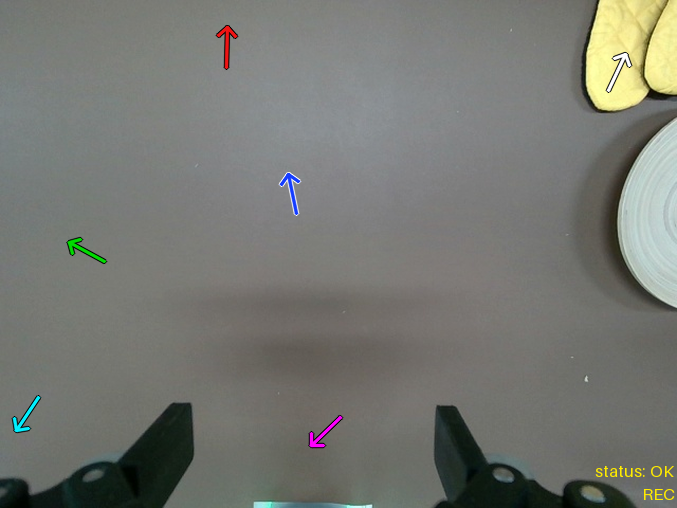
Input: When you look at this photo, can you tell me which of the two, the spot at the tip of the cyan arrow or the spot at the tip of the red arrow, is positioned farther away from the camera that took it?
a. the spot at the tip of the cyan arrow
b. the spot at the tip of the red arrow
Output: a
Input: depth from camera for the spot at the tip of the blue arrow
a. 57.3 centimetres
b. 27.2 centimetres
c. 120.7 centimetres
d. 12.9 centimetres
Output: a
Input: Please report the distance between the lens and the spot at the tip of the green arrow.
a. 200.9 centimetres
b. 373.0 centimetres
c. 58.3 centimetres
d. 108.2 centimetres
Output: c
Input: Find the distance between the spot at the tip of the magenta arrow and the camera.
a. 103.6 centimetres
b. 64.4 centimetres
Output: b
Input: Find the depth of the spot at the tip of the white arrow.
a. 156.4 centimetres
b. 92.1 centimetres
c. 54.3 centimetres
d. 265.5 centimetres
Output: c
